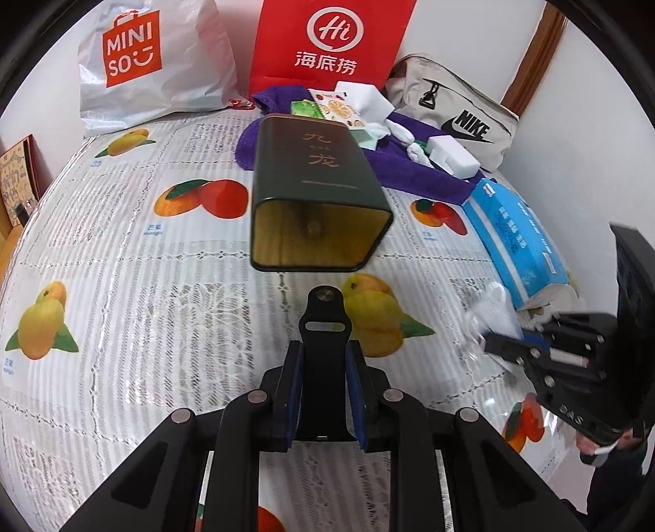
Can you tell me which is farther away, the black strap @ x=324, y=327 or point x=455, y=200? Answer: Point x=455, y=200
Is point x=192, y=156 at a shallower depth than the dark tin @ x=311, y=180? Answer: No
need distance point x=177, y=123 to the black strap @ x=324, y=327
[inches] Answer: 13.2 inches
